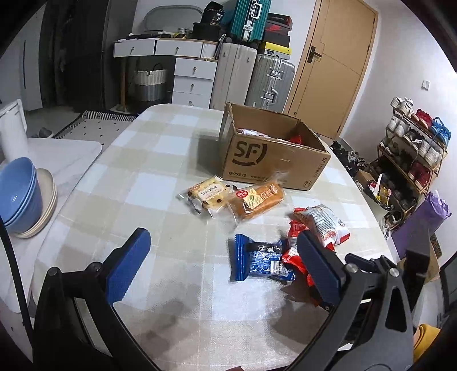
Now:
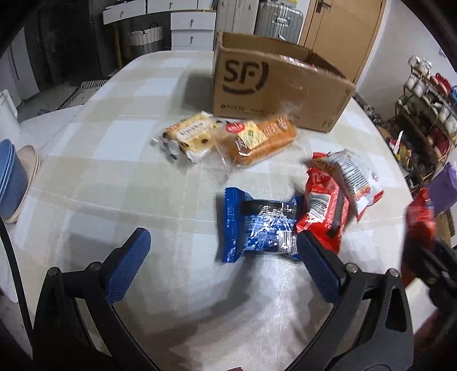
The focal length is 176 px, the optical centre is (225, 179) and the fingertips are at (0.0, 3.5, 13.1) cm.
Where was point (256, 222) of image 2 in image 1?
[257, 255]
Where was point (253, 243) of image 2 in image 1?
[255, 268]
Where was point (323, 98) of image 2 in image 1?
[305, 166]
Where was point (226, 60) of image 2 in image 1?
[237, 141]
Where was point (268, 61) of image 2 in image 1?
[267, 143]
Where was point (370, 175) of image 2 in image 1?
[337, 222]
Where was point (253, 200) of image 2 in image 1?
[254, 242]
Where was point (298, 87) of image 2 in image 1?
[287, 160]
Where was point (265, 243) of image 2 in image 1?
[263, 268]
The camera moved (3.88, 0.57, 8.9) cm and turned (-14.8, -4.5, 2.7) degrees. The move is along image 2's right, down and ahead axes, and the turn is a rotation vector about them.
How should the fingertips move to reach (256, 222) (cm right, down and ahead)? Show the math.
In image 1: (257, 255)
Lens distortion: too large to triangulate
Depth by eye ≈ 14.8 cm
Right of the camera = (x − centre x) × depth / focal length = (256 − 225) × 14.8 / 176 = 2.6 cm
Down from the camera = (y − centre y) × depth / focal length = (222 − 179) × 14.8 / 176 = 3.6 cm
From the fingertips = (right, down, depth) − fingertips = (2.6, 3.6, 14.8) − (0.0, 3.5, 13.1) = (2.6, 0.1, 1.7) cm
Would the fingertips close on that exact spot? no
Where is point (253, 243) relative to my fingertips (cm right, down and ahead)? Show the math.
In image 1: (255, 268)
Lens distortion: too large to triangulate
Depth by eye ≈ 14.0 cm
Right of the camera ≈ 2.3 cm
Down from the camera ≈ 5.4 cm
From the fingertips = (right, down, depth) − fingertips = (2.3, 5.4, 14.0) − (0.0, 3.5, 13.1) = (2.3, 1.9, 0.9) cm
Would the fingertips close on that exact spot? no
